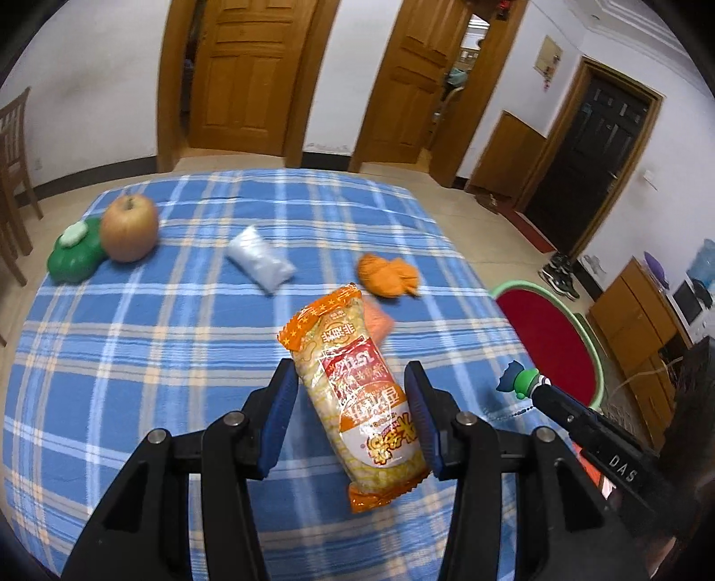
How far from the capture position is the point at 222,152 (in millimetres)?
1678

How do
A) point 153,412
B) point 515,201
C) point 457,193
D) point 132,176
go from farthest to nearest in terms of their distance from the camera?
1. point 515,201
2. point 457,193
3. point 132,176
4. point 153,412

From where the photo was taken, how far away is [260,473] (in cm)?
6.3

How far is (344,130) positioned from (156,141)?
125.2cm

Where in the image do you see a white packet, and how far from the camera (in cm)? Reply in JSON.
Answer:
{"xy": [262, 259], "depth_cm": 22.9}

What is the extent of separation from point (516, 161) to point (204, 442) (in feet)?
9.564

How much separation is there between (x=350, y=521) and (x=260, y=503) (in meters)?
0.056

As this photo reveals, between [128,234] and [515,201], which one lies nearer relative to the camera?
[128,234]

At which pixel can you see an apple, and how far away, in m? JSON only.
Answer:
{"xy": [128, 228], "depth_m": 0.183}

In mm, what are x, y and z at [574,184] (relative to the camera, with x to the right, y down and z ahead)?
(2130, -1073, 1846)

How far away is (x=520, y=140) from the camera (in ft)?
6.221

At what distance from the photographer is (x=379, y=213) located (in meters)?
0.371

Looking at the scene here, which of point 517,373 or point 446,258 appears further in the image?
point 446,258

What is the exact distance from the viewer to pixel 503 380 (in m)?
0.197

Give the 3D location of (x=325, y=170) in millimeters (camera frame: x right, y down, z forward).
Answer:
(-205, -886, 1794)

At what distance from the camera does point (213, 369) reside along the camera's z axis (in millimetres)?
175

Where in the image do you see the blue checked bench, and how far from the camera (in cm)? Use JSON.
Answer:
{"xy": [134, 340], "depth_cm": 16.6}

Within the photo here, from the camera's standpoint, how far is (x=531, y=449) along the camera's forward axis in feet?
0.201

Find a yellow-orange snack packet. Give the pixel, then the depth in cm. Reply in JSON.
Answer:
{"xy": [353, 393], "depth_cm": 10.8}

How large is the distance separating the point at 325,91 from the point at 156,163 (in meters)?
1.170

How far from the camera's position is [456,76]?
209.1 cm
